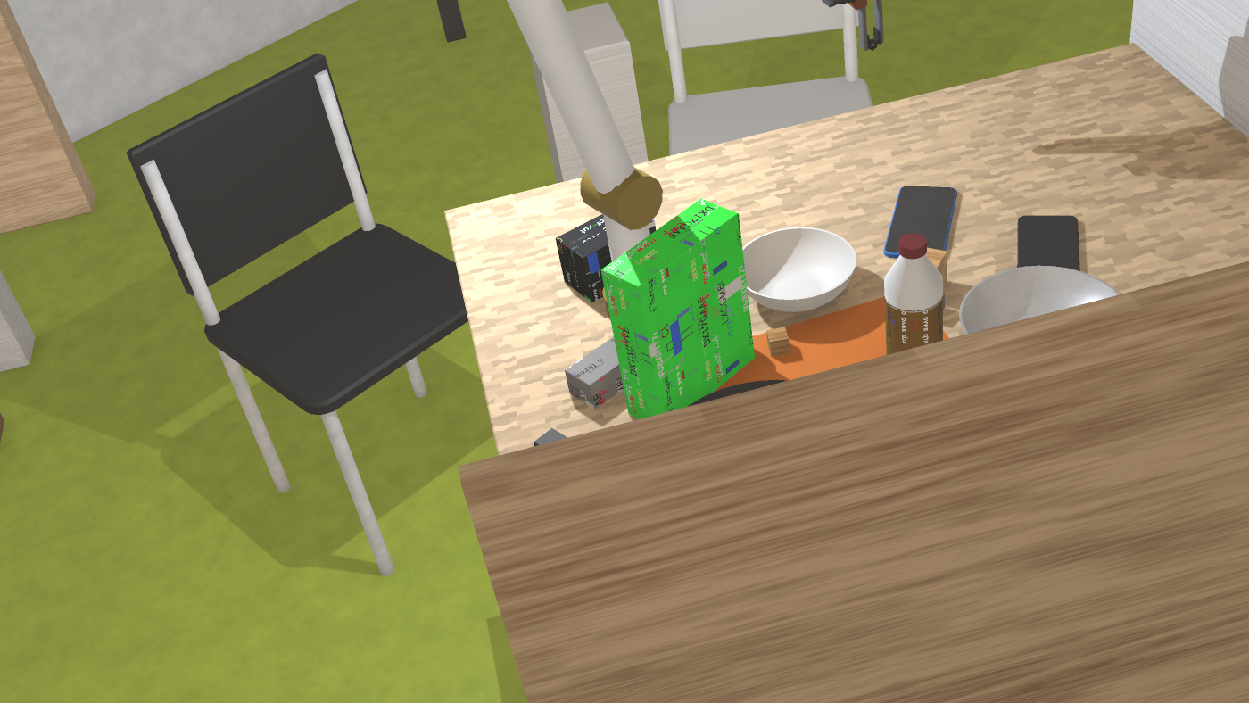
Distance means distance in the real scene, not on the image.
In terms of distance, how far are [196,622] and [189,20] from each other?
2.483 m

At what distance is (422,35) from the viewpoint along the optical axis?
462.3 centimetres

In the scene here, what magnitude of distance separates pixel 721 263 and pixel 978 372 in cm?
61.7

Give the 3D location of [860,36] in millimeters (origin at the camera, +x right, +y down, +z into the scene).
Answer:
(312, -417, 1824)

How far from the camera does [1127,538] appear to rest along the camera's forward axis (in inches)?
43.30

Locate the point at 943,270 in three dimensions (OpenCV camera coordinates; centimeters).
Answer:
(39.3, -10.0, 170.3)

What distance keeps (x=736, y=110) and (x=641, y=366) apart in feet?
5.224

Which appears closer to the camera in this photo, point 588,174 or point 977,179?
point 588,174

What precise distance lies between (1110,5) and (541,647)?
3.632 metres

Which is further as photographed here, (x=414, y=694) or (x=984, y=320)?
(x=414, y=694)

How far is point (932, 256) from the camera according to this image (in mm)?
1694

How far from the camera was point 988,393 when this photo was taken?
0.969m

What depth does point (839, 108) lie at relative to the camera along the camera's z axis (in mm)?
2960

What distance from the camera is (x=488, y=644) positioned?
8.379ft

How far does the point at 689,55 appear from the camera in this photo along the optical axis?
4.233m

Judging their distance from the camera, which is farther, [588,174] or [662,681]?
[588,174]

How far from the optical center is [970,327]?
1607 mm

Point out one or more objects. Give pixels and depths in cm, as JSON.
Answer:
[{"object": "bottle", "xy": [913, 298], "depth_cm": 151.5}, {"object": "phone", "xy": [922, 217], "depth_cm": 182.7}]
